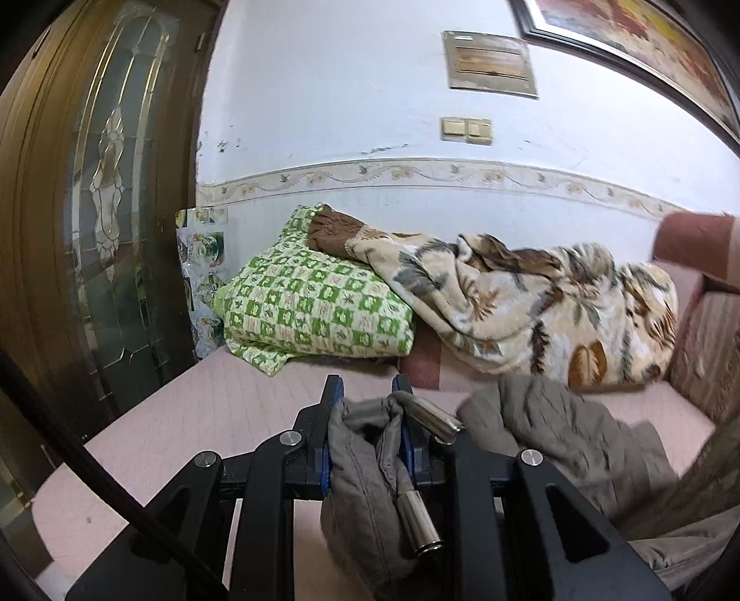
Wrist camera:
Let me know the depth of the point at (595, 262). Roughly is fine.
25 inches
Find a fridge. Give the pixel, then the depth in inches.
not in the image
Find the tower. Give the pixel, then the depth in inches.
no tower in this image
Does the photo show a floral blanket?
yes
How far would I have to move to get from the point at (473, 359) to the brown padded jacket at (569, 438) in a straight line? Roughly is fine.
12 inches
